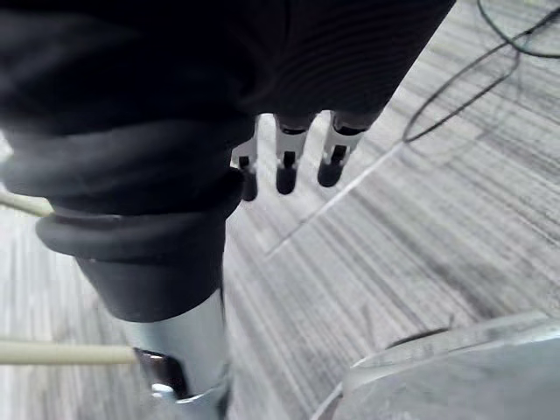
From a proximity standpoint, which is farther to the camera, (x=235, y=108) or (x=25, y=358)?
(x=25, y=358)

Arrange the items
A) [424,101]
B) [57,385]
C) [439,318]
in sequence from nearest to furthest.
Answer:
[439,318]
[424,101]
[57,385]

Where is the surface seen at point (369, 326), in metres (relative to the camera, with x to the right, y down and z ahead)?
(0.145, 0.157, 0.394)

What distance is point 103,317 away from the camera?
69.8cm

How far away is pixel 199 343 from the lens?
72mm

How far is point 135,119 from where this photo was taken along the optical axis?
44 mm

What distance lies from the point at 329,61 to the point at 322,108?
19 mm

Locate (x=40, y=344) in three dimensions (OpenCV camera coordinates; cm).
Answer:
(-26.8, 14.2, 30.2)

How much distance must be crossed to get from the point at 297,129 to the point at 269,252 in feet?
1.296

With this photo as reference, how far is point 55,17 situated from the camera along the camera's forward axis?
0.034 metres

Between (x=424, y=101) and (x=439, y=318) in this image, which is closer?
(x=439, y=318)

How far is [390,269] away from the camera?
0.408 meters

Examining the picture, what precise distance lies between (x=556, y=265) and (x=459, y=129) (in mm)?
236

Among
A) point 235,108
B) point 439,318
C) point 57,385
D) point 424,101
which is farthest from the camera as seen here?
point 57,385

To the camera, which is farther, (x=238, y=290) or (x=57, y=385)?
(x=57, y=385)

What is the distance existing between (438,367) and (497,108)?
1.296ft

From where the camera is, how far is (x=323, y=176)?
179mm

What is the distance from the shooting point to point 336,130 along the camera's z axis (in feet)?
0.435

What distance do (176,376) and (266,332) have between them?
422 millimetres

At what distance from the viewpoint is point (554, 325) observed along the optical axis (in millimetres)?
300

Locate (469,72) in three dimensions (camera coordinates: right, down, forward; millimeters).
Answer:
(340, -258, 450)

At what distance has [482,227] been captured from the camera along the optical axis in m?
0.371
